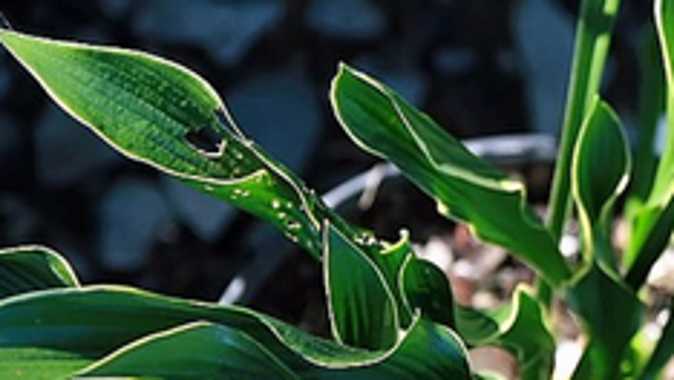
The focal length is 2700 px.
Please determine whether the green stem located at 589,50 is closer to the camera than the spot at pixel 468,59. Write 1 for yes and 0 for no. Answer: 1
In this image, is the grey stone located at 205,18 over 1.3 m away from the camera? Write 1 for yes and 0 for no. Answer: 0
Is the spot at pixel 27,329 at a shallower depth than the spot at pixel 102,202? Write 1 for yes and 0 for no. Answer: 1
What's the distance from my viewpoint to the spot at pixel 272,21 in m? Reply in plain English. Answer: I'd estimate 0.962 m.
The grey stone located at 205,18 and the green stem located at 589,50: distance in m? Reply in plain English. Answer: It comes to 0.310 m.
